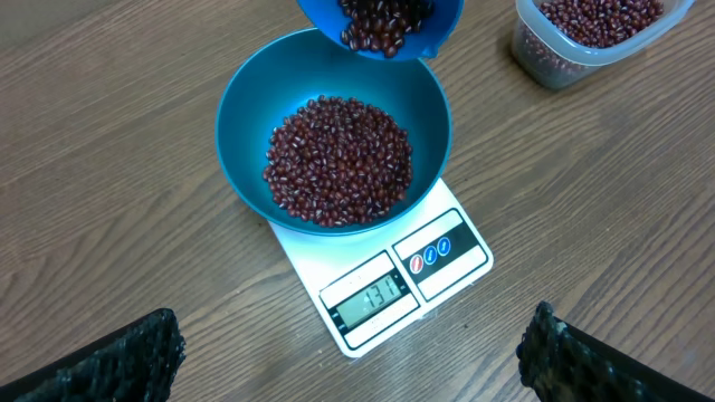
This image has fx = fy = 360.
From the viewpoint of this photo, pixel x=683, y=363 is 12.0 in away.
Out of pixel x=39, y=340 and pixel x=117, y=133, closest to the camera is pixel x=39, y=340.
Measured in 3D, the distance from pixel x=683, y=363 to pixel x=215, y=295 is 16.0 in.
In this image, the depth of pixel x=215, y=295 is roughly 12.6 in.
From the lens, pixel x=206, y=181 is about 14.0 in away.
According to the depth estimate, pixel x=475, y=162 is 14.3 in from the camera.
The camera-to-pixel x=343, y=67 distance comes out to 12.4 in.
